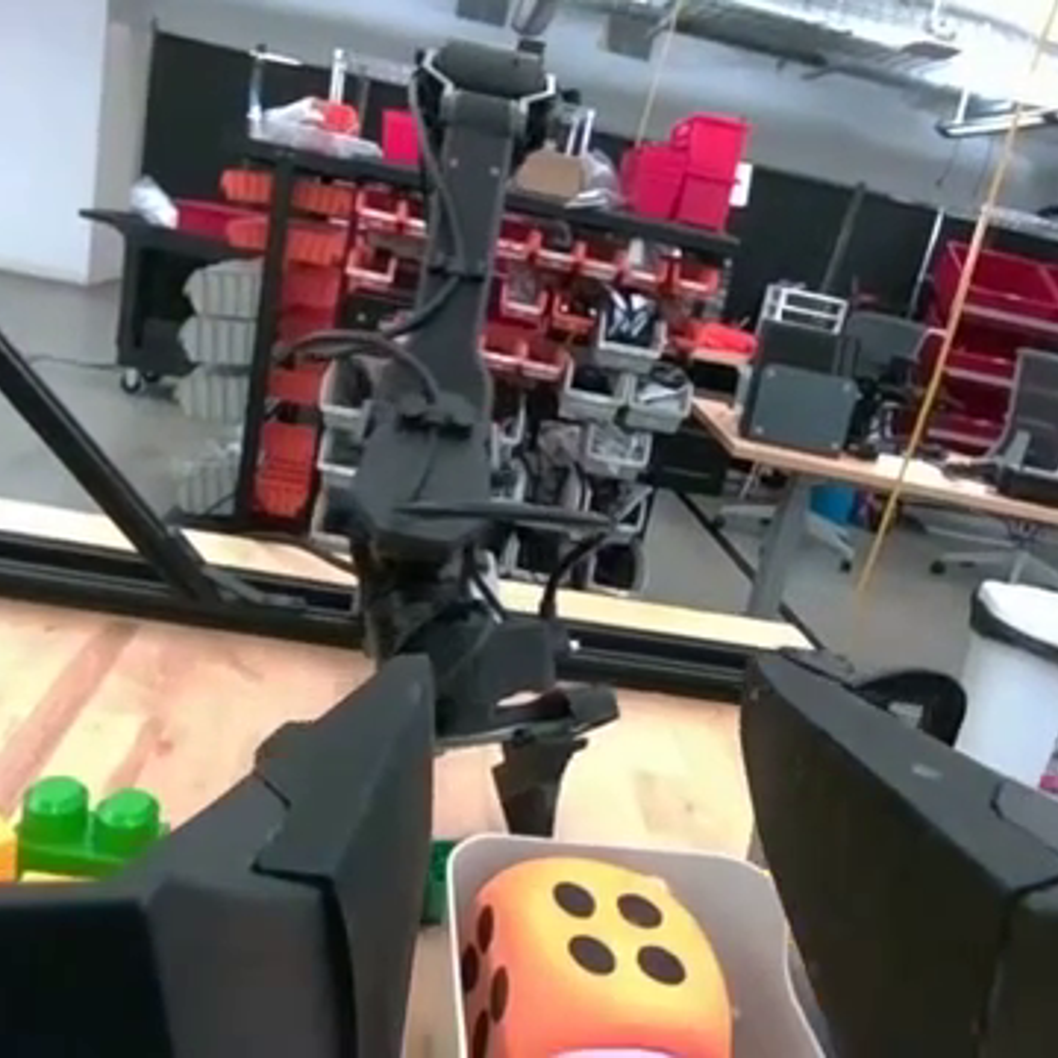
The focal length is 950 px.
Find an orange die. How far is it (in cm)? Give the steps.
Location: (589, 956)
Edge pixels: (462, 958), (715, 958)
Apparent span = 715 - 462 = 253 px
True span ≈ 8.8 cm
Distance = focal length * true span / apparent span = 950 * 8.8 / 253 = 33.0 cm
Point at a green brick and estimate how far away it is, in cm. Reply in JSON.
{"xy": [77, 841], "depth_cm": 41.5}
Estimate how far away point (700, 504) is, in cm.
458.7
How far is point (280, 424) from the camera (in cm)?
272.3
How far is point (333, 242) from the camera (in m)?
2.51
